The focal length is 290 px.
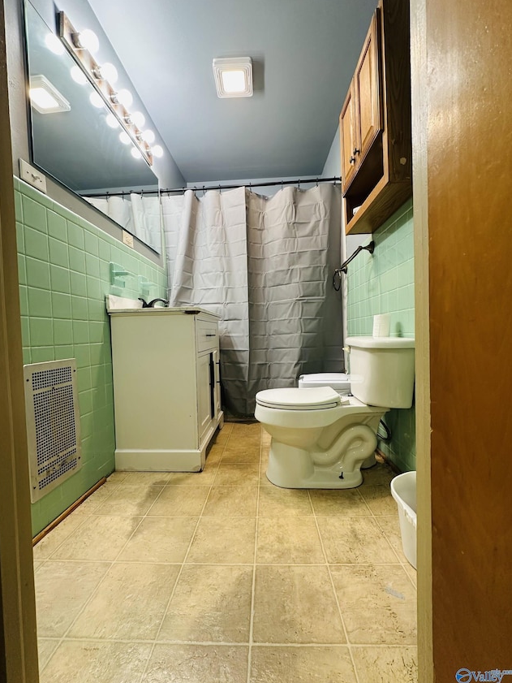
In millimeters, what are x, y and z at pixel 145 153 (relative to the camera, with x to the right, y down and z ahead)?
(-783, -1332, 2076)

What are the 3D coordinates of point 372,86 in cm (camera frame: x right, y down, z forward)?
(46, -102, 118)

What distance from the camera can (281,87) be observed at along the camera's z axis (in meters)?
1.93

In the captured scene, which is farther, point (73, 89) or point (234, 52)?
point (234, 52)

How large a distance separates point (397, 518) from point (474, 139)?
124 cm

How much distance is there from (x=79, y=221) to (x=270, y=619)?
5.28 feet

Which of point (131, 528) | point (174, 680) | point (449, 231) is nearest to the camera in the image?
point (449, 231)

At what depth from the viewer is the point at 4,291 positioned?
16.3 inches

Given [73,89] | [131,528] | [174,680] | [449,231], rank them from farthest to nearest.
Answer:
[73,89] → [131,528] → [174,680] → [449,231]

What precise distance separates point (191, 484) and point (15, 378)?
1.18 metres

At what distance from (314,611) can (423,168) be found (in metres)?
1.00

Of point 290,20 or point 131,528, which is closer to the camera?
point 131,528

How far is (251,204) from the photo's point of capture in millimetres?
2318

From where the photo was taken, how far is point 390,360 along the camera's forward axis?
1249 mm

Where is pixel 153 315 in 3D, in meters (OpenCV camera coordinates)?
(-0.54, -0.14, 1.55)

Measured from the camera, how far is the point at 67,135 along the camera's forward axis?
1340mm

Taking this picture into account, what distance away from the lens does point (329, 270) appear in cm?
230

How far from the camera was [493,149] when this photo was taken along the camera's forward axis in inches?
13.4

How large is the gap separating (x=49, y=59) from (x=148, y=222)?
3.22 ft

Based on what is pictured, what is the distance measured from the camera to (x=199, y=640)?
0.68m

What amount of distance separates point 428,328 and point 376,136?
1.12 m

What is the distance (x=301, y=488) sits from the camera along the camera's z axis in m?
1.35
